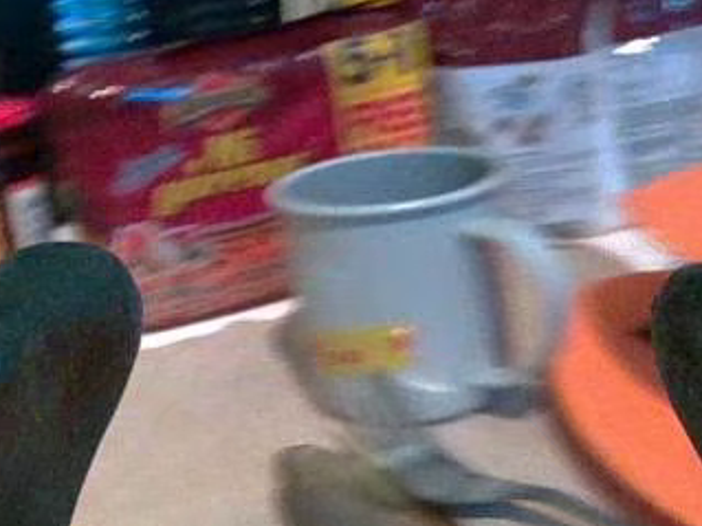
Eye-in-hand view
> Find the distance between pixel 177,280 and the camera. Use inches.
Approximately 16.1 inches
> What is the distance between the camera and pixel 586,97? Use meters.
Approximately 0.441 meters
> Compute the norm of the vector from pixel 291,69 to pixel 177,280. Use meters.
Approximately 0.110 meters
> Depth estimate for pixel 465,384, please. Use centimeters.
Approximately 30.2 centimeters
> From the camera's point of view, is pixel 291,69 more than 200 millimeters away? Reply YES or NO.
YES
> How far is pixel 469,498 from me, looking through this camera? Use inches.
Approximately 10.2 inches
